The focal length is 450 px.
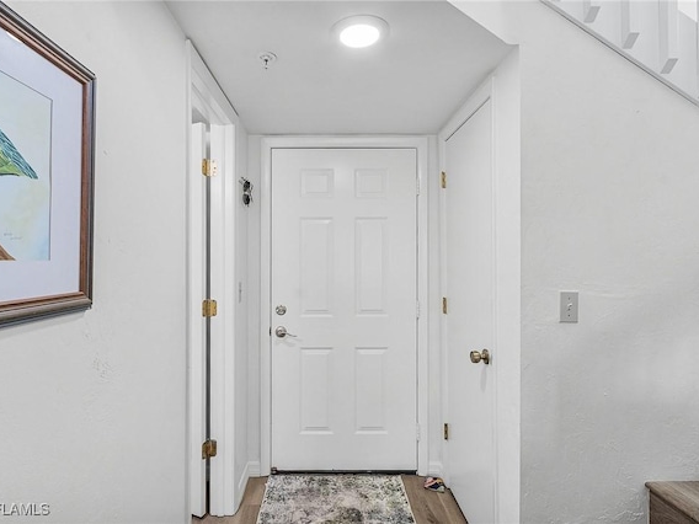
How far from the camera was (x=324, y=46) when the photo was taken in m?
1.63

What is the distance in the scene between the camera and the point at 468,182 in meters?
2.20

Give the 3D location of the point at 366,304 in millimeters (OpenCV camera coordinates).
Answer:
(104, 263, 2797)

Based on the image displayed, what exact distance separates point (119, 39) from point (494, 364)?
1637 millimetres

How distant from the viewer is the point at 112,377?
43.2 inches

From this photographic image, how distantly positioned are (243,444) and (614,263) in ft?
6.93

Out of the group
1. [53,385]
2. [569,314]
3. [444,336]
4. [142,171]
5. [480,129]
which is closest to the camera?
[53,385]

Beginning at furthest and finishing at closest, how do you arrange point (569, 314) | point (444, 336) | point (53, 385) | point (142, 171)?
point (444, 336), point (569, 314), point (142, 171), point (53, 385)

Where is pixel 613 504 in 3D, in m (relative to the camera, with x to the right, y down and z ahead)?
(0.88, 0.81, 1.49)

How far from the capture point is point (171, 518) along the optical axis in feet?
4.75

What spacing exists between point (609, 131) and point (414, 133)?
1402 mm

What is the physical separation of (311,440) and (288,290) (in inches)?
36.8

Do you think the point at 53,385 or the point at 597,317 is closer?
the point at 53,385

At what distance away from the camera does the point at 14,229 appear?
0.76m

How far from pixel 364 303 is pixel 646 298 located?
62.7 inches

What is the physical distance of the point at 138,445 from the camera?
1227 mm

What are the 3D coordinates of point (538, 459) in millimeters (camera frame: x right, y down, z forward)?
(627, 655, 1488)

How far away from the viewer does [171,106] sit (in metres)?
1.45

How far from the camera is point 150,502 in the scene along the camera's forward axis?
1.30 metres

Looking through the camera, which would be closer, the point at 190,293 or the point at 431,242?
the point at 190,293

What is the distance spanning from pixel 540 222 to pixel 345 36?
0.91 m

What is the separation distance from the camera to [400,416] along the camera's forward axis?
2.80 m

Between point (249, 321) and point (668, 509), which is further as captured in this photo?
point (249, 321)
